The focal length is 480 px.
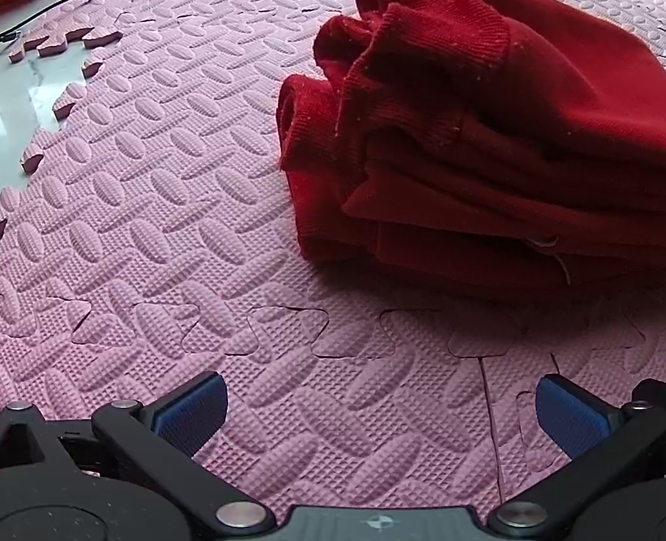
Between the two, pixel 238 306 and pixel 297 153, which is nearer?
pixel 297 153

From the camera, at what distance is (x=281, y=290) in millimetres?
208

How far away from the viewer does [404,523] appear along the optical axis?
0.059 m

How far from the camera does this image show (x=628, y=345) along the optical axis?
18.9 cm

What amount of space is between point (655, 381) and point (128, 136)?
304mm

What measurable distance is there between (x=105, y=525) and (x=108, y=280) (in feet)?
0.581

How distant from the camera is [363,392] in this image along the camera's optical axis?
7.12 inches

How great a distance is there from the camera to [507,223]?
0.166 metres

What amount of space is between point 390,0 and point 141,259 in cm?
16.1

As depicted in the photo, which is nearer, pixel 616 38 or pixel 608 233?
pixel 608 233

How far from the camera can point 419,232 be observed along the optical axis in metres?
0.185

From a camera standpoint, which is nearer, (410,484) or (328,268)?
(410,484)

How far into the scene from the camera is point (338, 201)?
0.188 meters

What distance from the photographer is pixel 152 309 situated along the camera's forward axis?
203mm

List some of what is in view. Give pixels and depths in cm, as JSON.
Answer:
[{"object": "red garment", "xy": [516, 136], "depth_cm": 15.7}, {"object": "pink foam mat", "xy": [186, 207], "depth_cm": 23.7}]

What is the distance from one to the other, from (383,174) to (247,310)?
82mm

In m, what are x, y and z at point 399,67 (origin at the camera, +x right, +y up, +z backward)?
(0.022, 0.069, -0.153)

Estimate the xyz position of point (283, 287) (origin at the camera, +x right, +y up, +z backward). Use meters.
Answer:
(-0.022, -0.008, -0.209)
